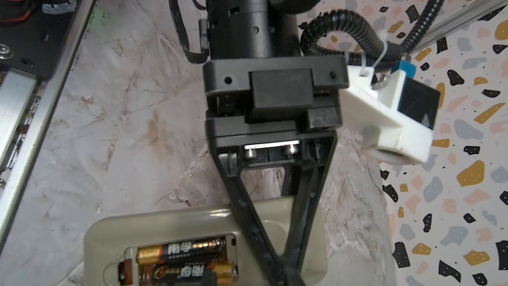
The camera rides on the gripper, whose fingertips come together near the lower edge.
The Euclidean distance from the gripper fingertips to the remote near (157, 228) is 5.8 centimeters.
